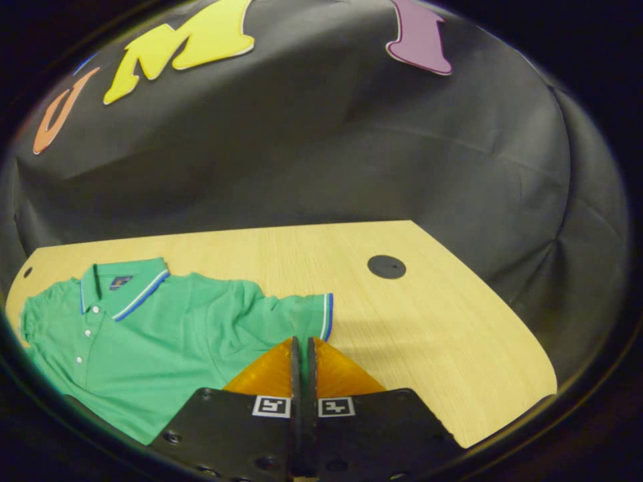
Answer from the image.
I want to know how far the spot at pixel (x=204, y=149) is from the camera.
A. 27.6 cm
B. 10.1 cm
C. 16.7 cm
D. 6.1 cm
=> A.
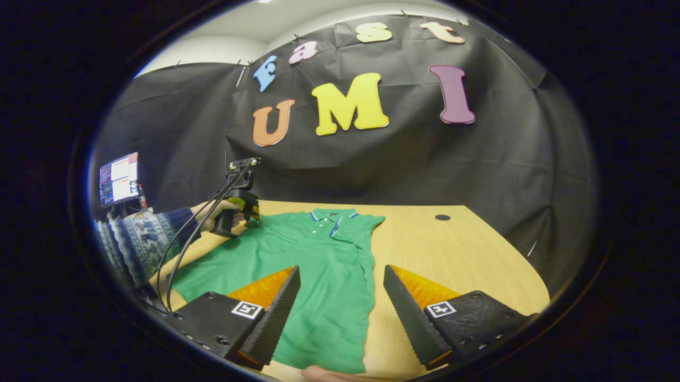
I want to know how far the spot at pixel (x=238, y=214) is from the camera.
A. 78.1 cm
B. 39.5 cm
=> B.
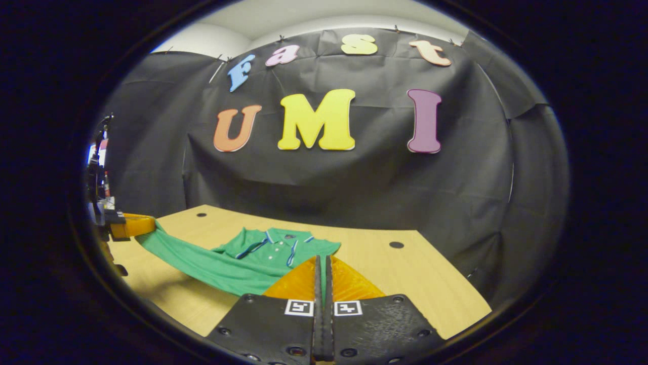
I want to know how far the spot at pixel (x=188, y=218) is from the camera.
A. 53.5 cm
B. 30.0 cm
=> A.
